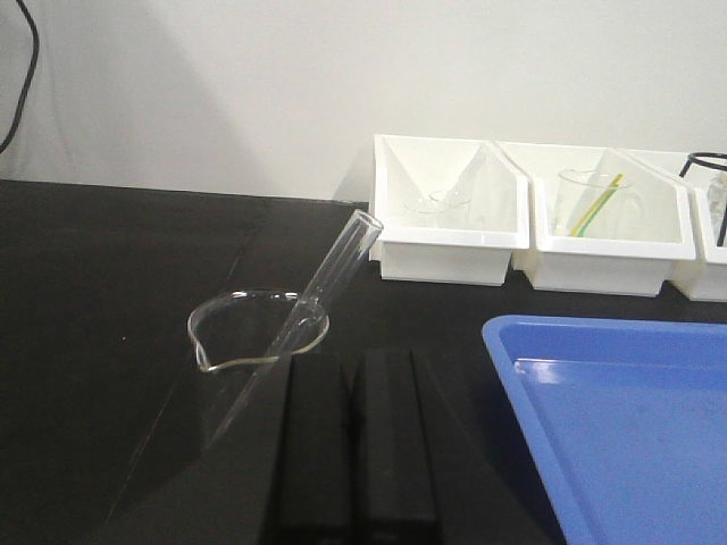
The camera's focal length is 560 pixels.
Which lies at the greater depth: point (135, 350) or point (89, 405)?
Point (135, 350)
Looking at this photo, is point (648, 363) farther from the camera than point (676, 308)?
Nope
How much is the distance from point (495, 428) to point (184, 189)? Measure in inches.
23.8 inches
